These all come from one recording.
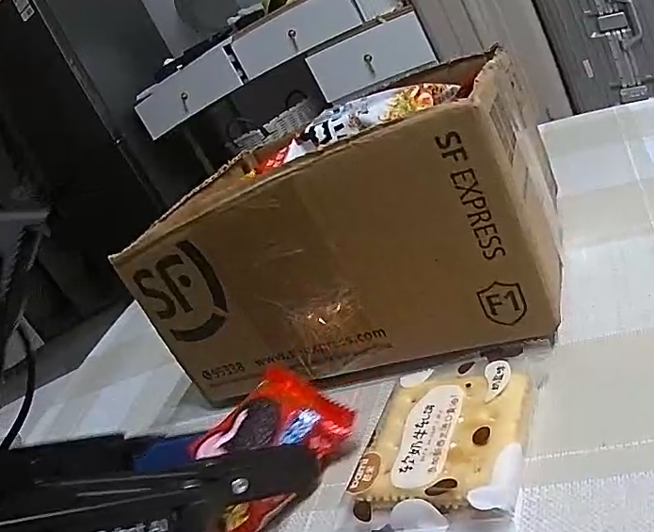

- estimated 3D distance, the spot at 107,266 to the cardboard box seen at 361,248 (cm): 262
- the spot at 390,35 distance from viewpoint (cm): 166
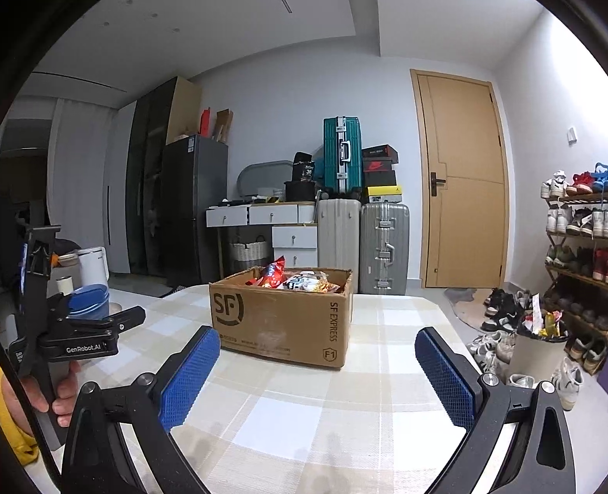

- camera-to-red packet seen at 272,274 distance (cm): 36
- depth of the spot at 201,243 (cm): 218
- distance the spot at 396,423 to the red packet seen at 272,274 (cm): 27
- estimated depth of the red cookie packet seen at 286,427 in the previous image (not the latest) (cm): 22
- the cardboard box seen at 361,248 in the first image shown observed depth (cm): 24
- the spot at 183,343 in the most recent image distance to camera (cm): 36
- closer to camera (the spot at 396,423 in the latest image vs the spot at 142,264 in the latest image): spot at 396,423 in the latest image
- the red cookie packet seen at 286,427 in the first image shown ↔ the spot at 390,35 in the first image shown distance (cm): 164
